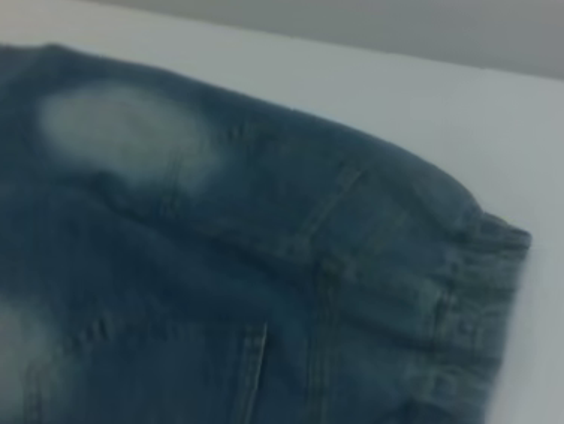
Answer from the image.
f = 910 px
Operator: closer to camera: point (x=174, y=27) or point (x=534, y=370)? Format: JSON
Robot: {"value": "point (x=534, y=370)"}
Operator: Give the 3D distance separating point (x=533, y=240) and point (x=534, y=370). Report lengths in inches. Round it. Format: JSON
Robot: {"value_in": 4}
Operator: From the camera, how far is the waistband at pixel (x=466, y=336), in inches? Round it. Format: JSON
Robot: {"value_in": 21}
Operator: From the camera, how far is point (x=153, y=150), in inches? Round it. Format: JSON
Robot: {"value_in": 27}
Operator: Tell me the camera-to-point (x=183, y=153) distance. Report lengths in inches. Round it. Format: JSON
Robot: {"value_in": 27}
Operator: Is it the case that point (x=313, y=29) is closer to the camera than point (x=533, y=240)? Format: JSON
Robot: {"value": false}
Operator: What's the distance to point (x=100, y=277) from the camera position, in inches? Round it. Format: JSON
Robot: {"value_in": 22}
